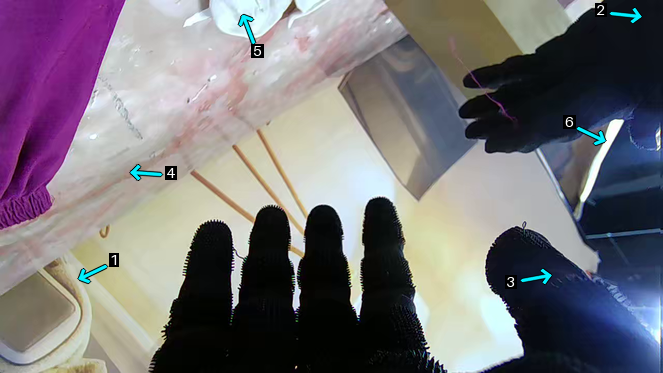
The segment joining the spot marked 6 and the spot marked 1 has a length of 93.1 in.
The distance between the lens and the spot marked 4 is 13.8 in.
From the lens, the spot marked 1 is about 17.8 in away.
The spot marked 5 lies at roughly 8.5 in from the camera.
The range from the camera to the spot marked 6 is 63.9 in.
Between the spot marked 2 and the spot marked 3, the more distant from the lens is the spot marked 2.
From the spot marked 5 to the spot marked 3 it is 9.6 in.
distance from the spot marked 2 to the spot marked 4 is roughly 19.3 in
